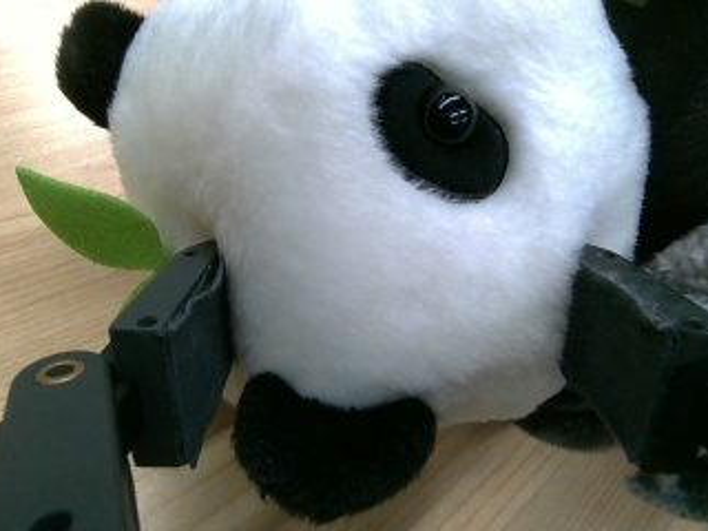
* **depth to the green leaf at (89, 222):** 4.4 in
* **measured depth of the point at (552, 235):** 3.2 in
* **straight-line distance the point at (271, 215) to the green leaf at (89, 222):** 2.4 in
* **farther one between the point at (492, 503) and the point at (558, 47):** the point at (492, 503)
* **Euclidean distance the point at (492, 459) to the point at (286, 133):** 4.7 in
